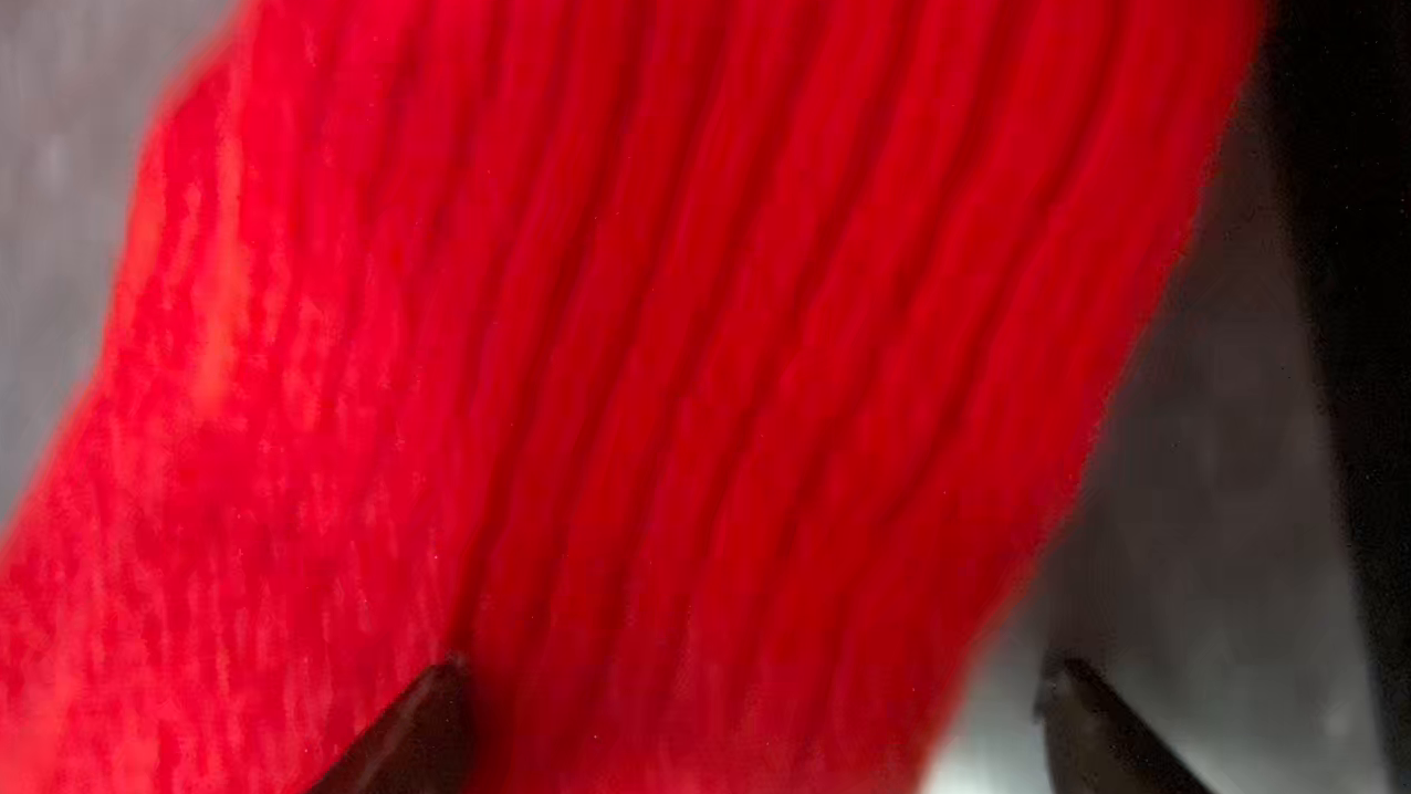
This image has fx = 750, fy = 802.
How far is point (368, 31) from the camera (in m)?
0.103
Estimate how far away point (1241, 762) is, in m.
0.092
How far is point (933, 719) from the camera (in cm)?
10.0
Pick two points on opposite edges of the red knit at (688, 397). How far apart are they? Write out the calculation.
Physical size ~ 14.7 cm
Edge pixels: (140, 181), (1044, 538)
Apparent size = sqrt((1044 - 140)**2 + (538 - 181)**2) = 972 px
